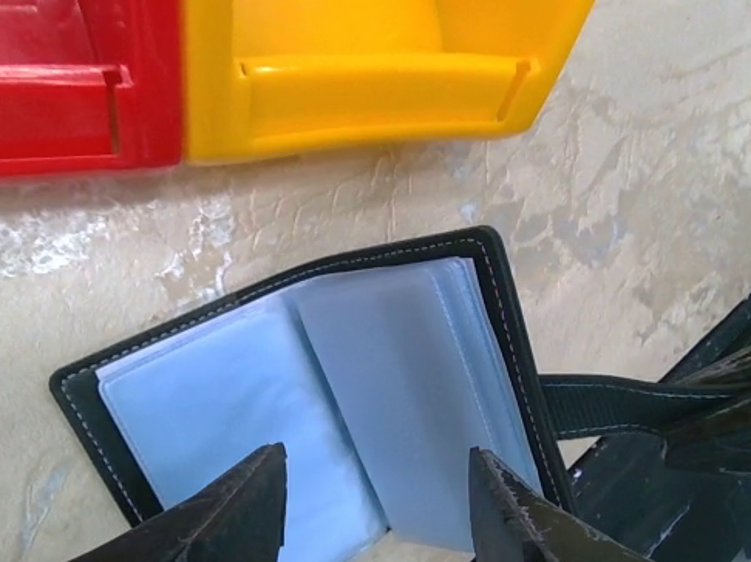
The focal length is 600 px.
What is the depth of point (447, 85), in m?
0.181
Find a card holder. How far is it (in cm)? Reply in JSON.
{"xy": [379, 362], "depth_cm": 18.1}
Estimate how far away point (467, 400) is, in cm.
16.6
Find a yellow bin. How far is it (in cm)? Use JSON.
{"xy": [297, 68], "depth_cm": 15.2}
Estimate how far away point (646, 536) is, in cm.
29.3
